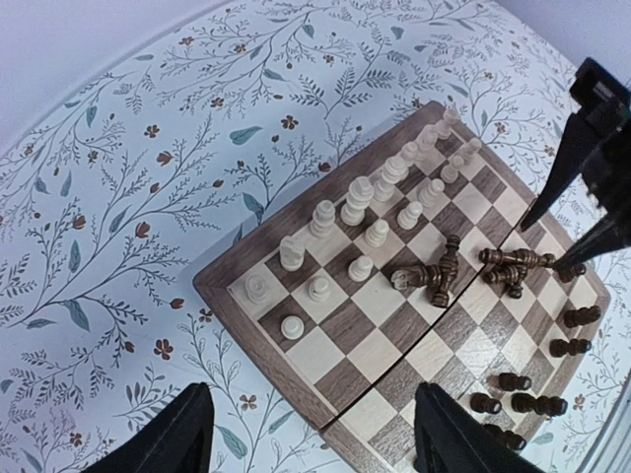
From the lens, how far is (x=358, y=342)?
0.23m

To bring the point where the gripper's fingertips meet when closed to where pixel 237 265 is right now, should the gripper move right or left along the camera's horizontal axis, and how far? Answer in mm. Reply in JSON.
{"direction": "left", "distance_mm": 56}

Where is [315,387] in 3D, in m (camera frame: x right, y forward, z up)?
(0.002, 0.215, -0.108)

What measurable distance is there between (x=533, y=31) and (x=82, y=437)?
32.67 inches

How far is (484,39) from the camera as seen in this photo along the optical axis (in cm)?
40.0

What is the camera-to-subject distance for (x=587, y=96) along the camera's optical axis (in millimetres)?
124

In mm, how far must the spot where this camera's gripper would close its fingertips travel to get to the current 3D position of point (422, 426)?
34

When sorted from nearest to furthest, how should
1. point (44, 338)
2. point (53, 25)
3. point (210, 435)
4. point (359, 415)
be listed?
point (210, 435)
point (359, 415)
point (44, 338)
point (53, 25)

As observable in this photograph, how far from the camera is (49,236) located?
26.3 centimetres

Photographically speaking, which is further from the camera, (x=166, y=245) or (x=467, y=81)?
(x=467, y=81)

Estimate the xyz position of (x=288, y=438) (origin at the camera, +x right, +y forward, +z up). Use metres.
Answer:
(-0.019, 0.223, -0.157)

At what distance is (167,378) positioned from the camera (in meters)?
0.23

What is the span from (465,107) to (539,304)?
9.06 inches

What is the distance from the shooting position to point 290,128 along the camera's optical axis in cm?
31.6

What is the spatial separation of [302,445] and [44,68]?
49.2cm

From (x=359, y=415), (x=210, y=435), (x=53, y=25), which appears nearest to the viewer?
(x=210, y=435)

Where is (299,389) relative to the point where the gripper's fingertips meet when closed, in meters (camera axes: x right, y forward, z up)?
(-0.010, 0.120, -0.057)

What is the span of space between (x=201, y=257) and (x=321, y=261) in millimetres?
101

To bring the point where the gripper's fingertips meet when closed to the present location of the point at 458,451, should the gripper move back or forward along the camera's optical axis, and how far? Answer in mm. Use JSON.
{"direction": "back", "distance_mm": 33}

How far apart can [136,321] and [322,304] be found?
0.15m

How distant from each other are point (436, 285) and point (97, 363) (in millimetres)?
282

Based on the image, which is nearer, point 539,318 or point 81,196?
point 539,318

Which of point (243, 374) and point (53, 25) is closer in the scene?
point (243, 374)

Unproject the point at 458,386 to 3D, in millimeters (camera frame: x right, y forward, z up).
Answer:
(110, 219, -117)

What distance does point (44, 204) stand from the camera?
274 mm

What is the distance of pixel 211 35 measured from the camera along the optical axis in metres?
0.36

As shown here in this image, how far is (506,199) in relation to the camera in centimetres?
27.6
